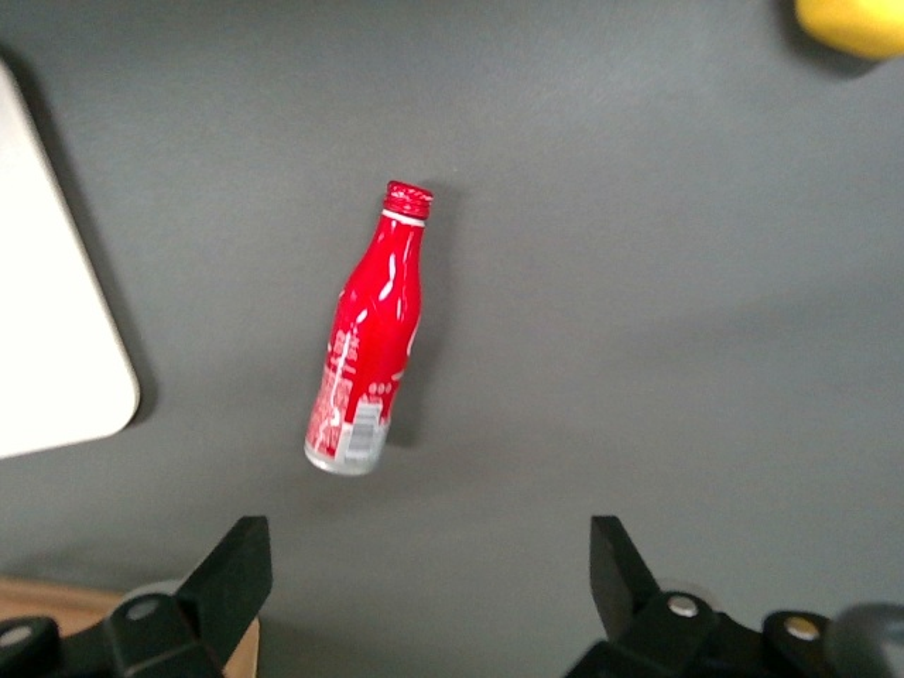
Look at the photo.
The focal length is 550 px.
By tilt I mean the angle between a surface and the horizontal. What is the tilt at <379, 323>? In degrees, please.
13

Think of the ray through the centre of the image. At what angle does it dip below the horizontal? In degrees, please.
75

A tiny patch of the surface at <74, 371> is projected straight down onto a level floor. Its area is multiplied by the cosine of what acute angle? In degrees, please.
2

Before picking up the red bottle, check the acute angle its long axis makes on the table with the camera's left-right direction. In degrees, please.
74

